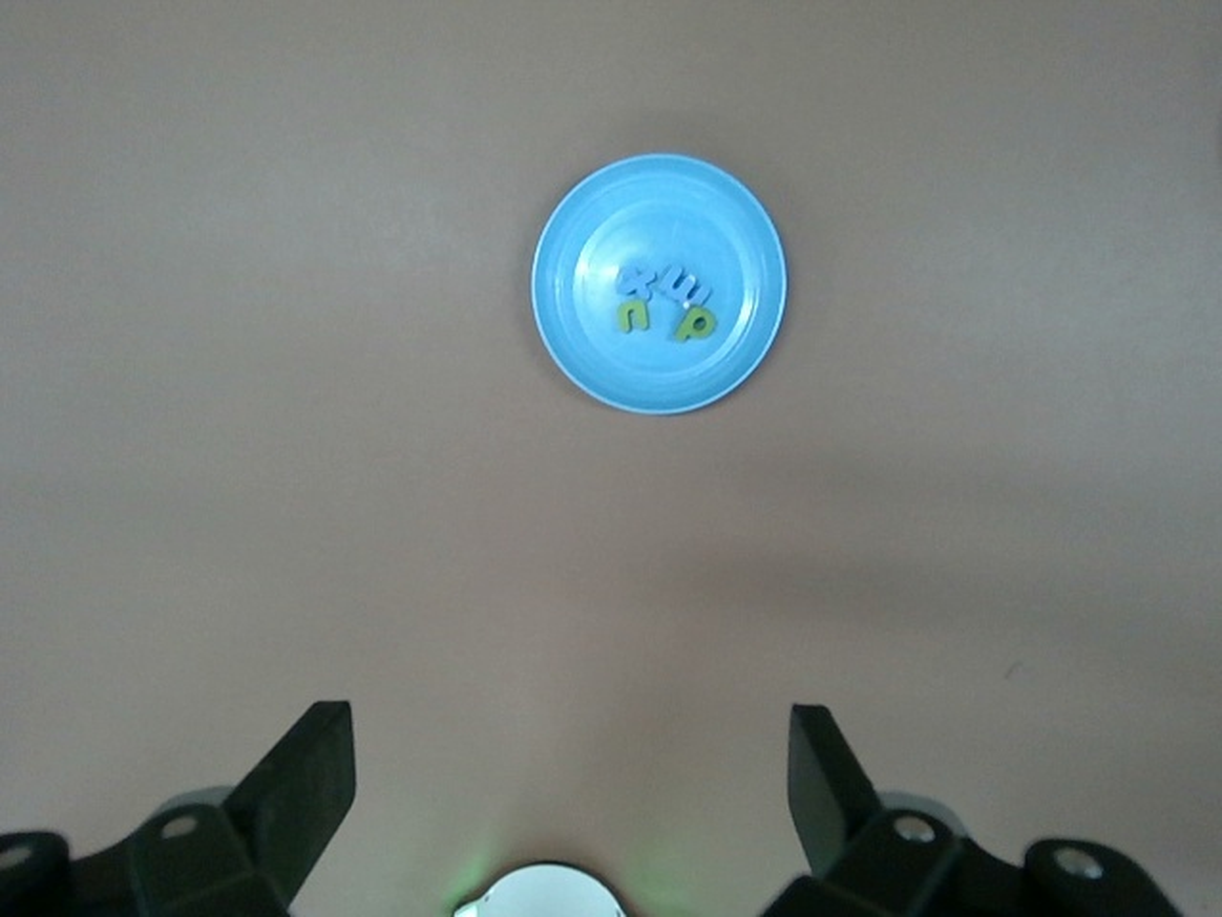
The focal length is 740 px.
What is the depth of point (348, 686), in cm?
67.6
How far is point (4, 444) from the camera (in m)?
0.643
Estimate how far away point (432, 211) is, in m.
0.598
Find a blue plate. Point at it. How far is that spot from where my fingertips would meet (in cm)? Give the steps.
Where the fingertips would meet: at (570, 746), depth ≈ 16.4 cm
Blue plate: at (659, 258), depth ≈ 59.5 cm
Ahead = object depth − fingertip depth = 59.5 − 16.4 = 43.1 cm
Right of the fingertips ≈ 4.5 cm
Down from the fingertips ≈ -22.9 cm
Straight-line distance = √(ahead² + right² + down²) = √(43.1² + 4.5² + (-22.9)²) = 49.0 cm
